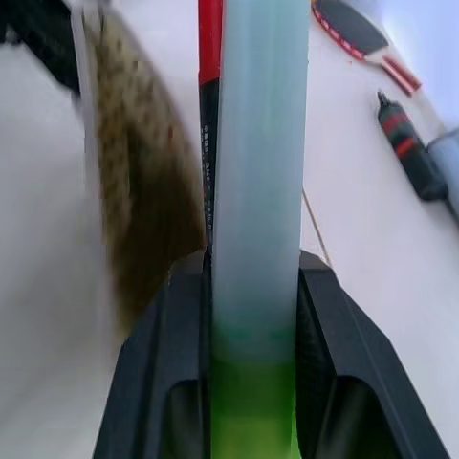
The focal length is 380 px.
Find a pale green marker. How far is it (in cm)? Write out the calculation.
Position in the image: (262, 112)
Edges: (214, 228), (299, 230)
Apparent size = sqrt((299 - 214)^2 + (230 - 228)^2) = 85 px
Real size: about 1.7 cm
Distance from the camera = focal length * real size / apparent size = 380 * 1.7 / 85 = 7.6 cm
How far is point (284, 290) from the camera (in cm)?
7.2
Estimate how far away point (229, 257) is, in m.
0.072
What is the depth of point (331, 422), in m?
0.062
